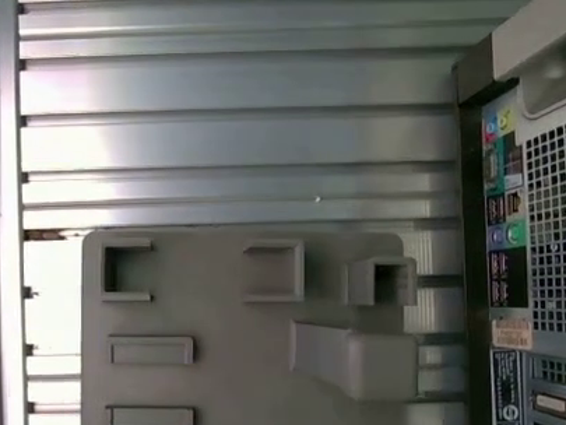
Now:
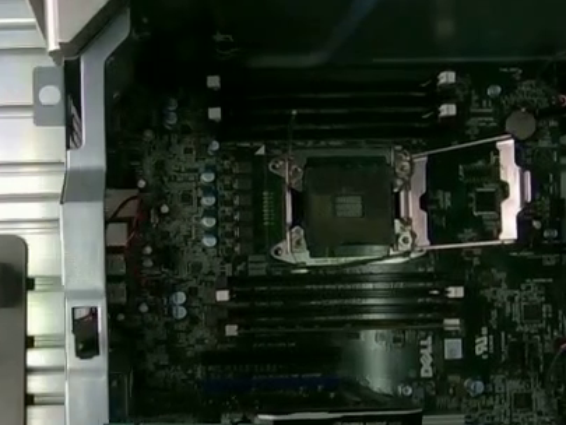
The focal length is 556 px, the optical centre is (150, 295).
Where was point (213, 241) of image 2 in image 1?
out of view
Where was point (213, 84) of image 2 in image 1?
out of view
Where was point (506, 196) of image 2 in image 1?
out of view
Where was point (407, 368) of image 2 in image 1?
out of view
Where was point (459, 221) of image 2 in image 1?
out of view
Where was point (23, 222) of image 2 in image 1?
[400, 221]
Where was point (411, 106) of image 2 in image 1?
out of view
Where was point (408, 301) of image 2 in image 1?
out of view
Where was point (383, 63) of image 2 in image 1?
out of view
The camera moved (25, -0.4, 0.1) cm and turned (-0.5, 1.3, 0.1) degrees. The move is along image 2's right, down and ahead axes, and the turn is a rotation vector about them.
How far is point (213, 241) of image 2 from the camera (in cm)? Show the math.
Match in image 1: out of view, so can't triangulate
Estimated depth ≈ 35.4 cm
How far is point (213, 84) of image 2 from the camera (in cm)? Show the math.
Match in image 1: out of view, so can't triangulate
Estimated depth ≈ 34.4 cm
